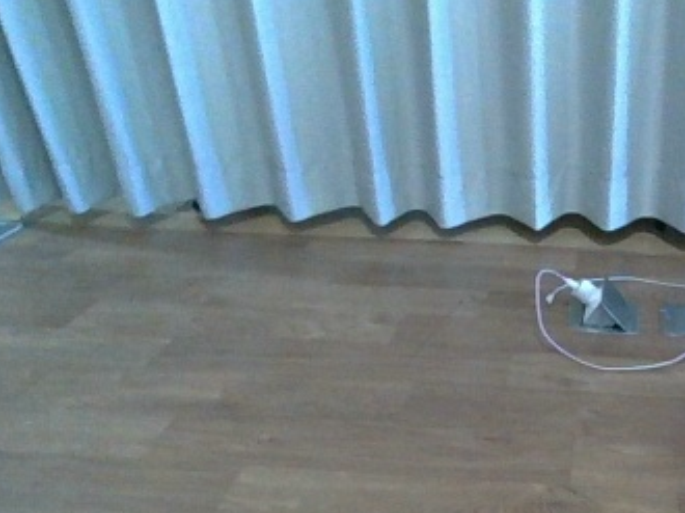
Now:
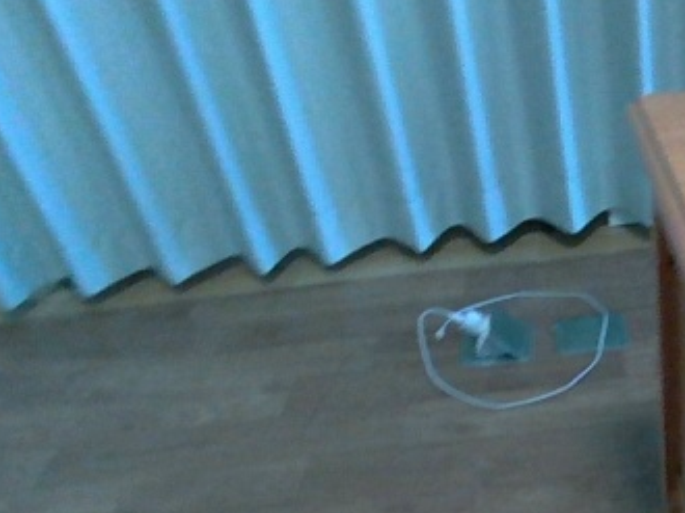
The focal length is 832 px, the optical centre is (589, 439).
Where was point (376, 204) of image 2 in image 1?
[501, 179]
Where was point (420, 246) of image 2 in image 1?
[536, 224]
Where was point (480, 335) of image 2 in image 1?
[590, 304]
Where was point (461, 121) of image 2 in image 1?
[604, 103]
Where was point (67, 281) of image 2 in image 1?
[194, 203]
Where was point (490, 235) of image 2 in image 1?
[607, 225]
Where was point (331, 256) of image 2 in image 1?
[447, 221]
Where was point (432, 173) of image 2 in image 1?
[564, 150]
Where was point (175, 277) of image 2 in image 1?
[295, 215]
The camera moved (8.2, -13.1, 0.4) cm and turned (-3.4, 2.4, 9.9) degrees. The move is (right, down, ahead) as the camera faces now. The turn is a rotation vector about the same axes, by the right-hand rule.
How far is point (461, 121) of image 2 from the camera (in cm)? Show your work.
Match in image 1: (604, 103)
Lens distortion: small
Corrected for the turn = (604, 103) rotated by (3.4, -2.4, -9.9) degrees = (505, 49)
Disparity in y = 49 - 121 = -72 px
Pixels from centre = 49 - 439 = -390 px
Depth = (focal length * move down - pixels from centre * move ahead) / disparity = (832 * (-13.1) - (-390) * 0.4) / (-72) = (-10899.2 - (-156)) / (-72) = -10743.2 / (-72) = 149.2 cm
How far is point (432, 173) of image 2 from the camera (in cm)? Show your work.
Match in image 1: (564, 150)
Lens distortion: small
Corrected for the turn = (564, 150) rotated by (3.4, -2.4, -9.9) degrees = (473, 105)
Disparity in y = 105 - 173 = -68 px
Pixels from centre = 105 - 439 = -334 px
Depth = (focal length * move down - pixels from centre * move ahead) / disparity = (832 * (-13.1) - (-334) * 0.4) / (-68) = (-10899.2 - (-133.6)) / (-68) = -10765.6 / (-68) = 158.3 cm
